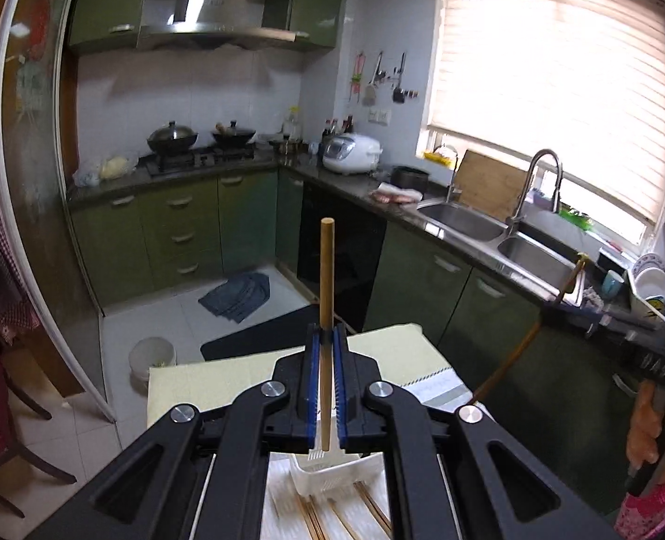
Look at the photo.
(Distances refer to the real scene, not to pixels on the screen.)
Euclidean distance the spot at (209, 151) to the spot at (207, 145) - 0.17m
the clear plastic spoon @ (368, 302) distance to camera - Not in frame
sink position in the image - (463, 220)
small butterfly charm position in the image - Not in the image
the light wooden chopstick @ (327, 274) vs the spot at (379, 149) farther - The spot at (379, 149)
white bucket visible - Yep
